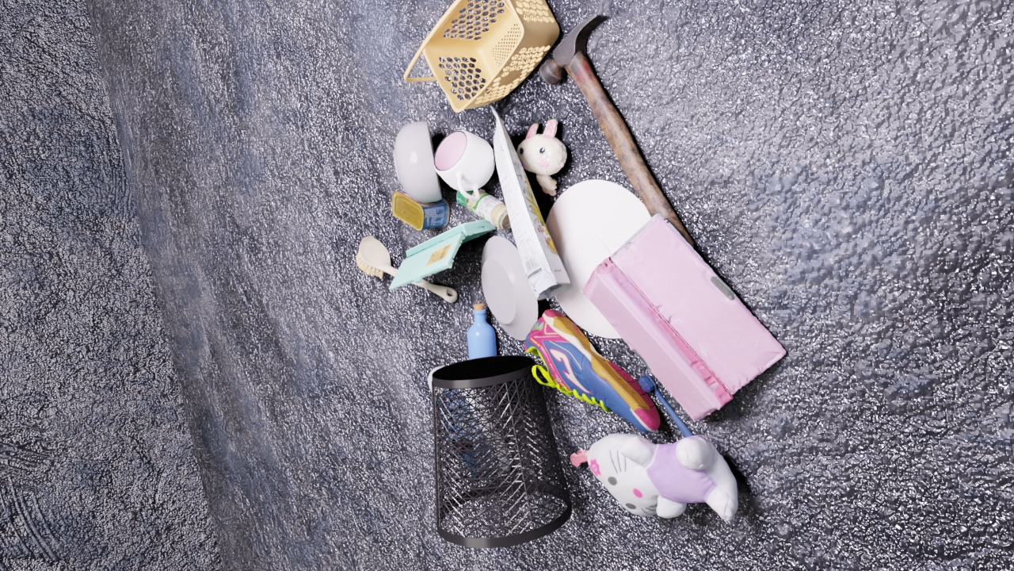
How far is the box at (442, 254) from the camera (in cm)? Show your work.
Opposite edges: (393, 278), (496, 228)
Real size ≈ 19.1 cm
Size in the image = √((496 − 393)² + (278 − 228)²) = 114 px
Focal length ≈ 730 px
Depth = focal length × real size ÷ size in the image = 730 × 19.1 ÷ 114 = 122.3 cm
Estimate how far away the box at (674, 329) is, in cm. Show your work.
Opposite edges: (619, 248), (742, 388)
Real size ≈ 23.4 cm
Size in the image = √((742 − 619)² + (388 − 248)²) = 186 px
Depth = focal length × real size ÷ size in the image = 730 × 23.4 ÷ 186 = 91.8 cm
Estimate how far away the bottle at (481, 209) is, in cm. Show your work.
Opposite edges: (456, 191), (510, 226)
Real size ≈ 10.2 cm
Size in the image = √((510 − 456)² + (226 − 191)²) = 64 px
Depth = focal length × real size ÷ size in the image = 730 × 10.2 ÷ 64 = 116.3 cm
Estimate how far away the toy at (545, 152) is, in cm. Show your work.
Opposite edges: (533, 123), (556, 195)
Real size ≈ 11.0 cm
Size in the image = √((556 − 533)² + (195 − 123)²) = 76 px
Depth = focal length × real size ÷ size in the image = 730 × 11.0 ÷ 76 = 105.7 cm
